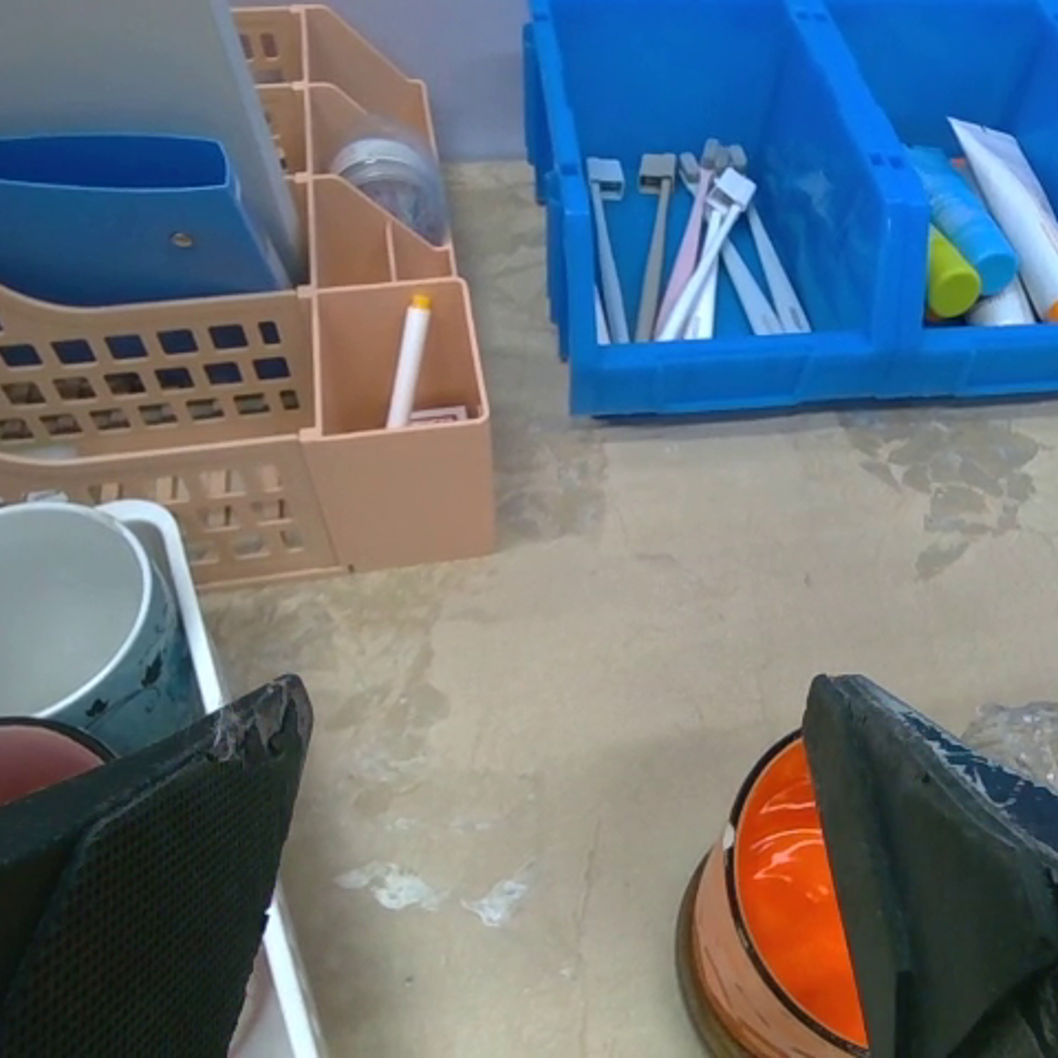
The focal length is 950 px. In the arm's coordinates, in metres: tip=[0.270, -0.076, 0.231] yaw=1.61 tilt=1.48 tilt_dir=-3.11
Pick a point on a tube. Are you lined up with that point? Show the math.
Tube: pixel (1056, 276)
Going straight down, the gripper lands at: (561, 1002)
Gap right in the image ≈ 0.239 m
Gap up in the image ≈ 0.331 m
Image right, in the arm's axes = (cos(yaw), sin(yaw)) = (cos(1.61), sin(1.61)) = (-0.039, 0.999)
Image up, in the arm's axes = (-sin(yaw), cos(yaw)) = (-0.999, -0.039)
Move = gap right * image right + gap up * image up = 0.239 * (-0.039, 0.999) + 0.331 * (-0.999, -0.039) = (-0.340, 0.226) m
Goal = tip + move = (0.270, -0.076) + (-0.340, 0.226) = (-0.070, 0.150) m
Length of the move = sqrt((-0.340)^2 + 0.226^2) = 0.408 m
Lined up (within 0.02 m)? 0.408 >= 0.02, so no
